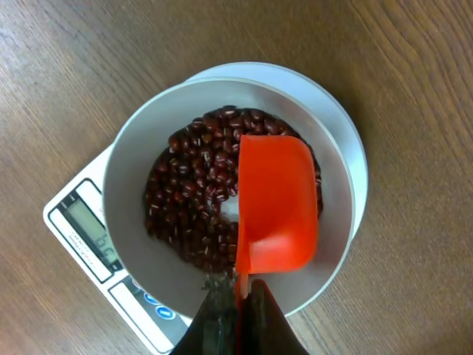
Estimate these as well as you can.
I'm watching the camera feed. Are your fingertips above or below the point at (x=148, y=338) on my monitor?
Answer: In the picture, the fingertips are above the point at (x=148, y=338).
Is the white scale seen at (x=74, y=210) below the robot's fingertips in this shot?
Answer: No.
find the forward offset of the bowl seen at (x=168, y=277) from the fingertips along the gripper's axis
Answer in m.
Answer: 0.065 m or so.
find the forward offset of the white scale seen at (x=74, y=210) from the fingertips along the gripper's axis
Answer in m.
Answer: 0.131 m or so.
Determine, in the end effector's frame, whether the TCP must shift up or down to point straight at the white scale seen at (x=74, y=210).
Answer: It's down in the gripper's frame.
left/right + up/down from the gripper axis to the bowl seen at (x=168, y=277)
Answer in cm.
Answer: Move 4.3 cm left and 5.2 cm down.
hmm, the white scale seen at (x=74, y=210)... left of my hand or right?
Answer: Easy: left.
